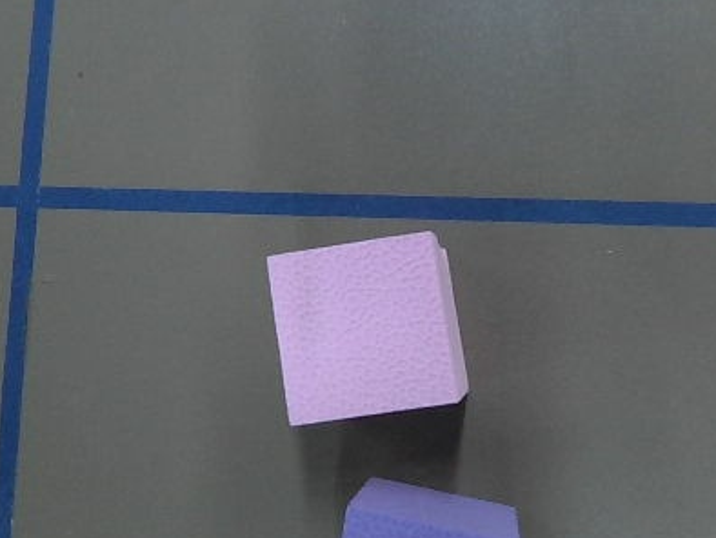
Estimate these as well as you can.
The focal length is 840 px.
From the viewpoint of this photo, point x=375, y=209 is 36.0 cm away.
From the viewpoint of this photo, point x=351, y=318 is 29.7 cm away.
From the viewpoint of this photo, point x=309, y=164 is 36.6 cm away.
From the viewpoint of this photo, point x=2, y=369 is 38.4 cm away.
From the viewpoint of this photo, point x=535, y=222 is 34.9 cm away.
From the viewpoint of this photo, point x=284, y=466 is 36.1 cm away.
